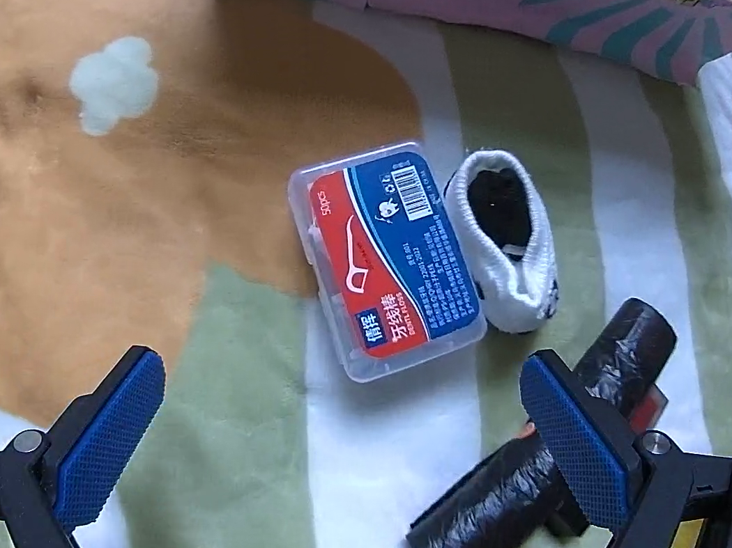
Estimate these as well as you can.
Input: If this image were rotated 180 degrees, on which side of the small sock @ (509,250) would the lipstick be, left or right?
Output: left
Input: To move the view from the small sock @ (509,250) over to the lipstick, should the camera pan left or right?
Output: right
